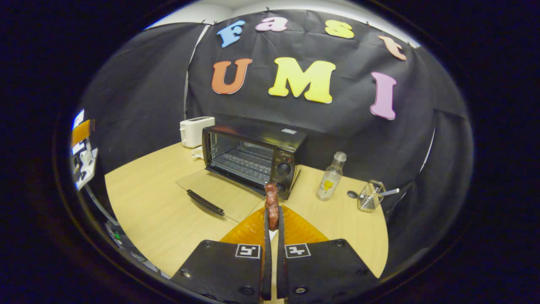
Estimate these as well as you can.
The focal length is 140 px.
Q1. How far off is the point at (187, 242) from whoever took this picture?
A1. 209mm

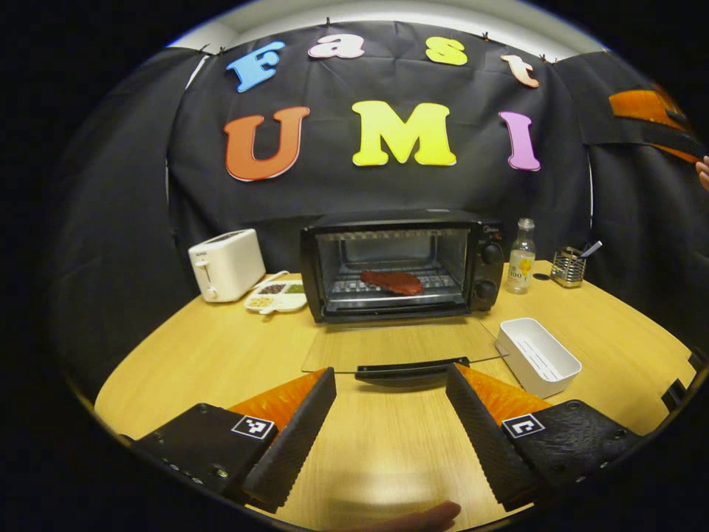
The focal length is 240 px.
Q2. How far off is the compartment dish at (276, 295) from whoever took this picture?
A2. 524mm

